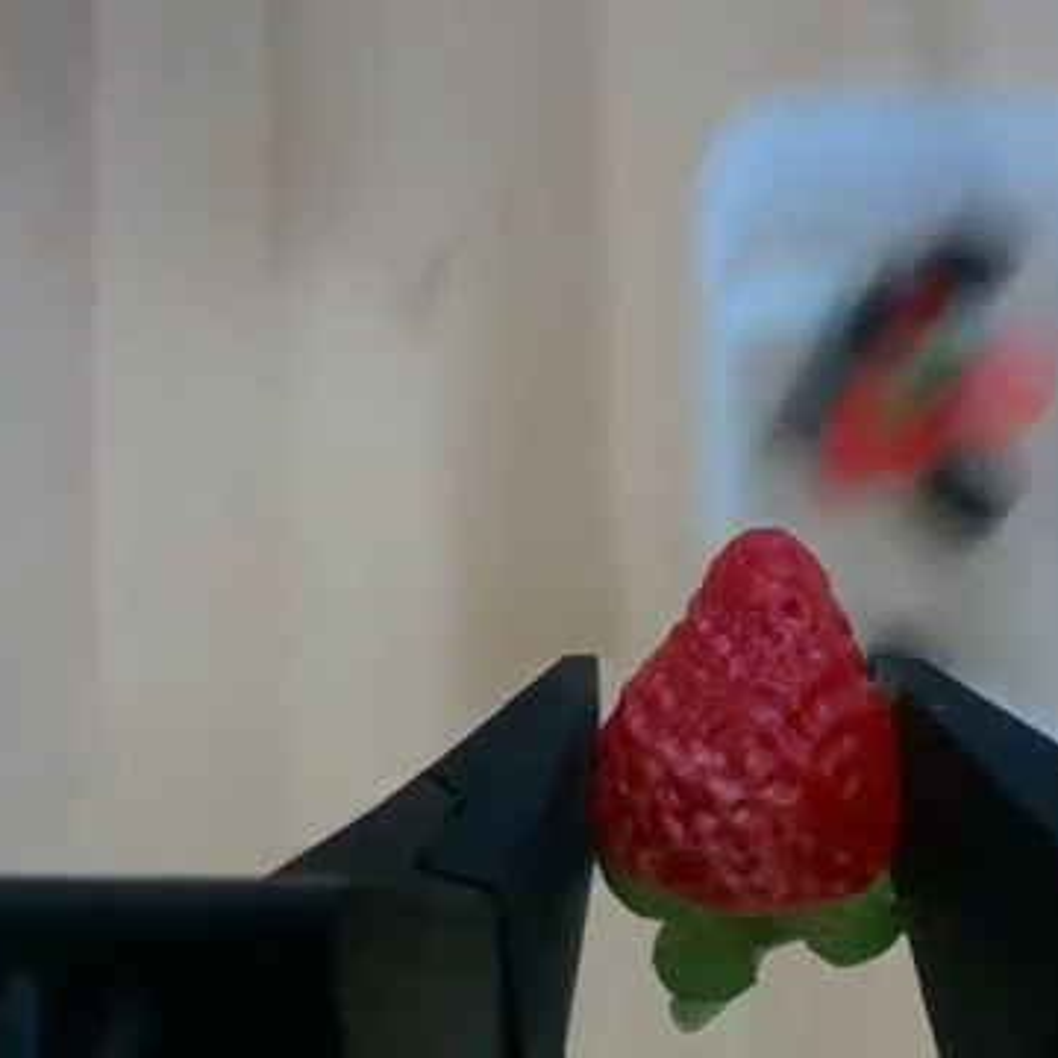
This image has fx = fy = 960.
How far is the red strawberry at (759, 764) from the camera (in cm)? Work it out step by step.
Real span ≈ 2.9 cm
Opposite edges: (598, 829), (890, 712)
Apparent span = √((890 − 598)² + (829 − 712)²) = 315 px
Distance from the camera = focal length × real span / apparent span = 960 × 2.9 / 315 = 8.8 cm
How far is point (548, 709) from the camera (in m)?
0.088
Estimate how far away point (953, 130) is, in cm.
28.8
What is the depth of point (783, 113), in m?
0.280
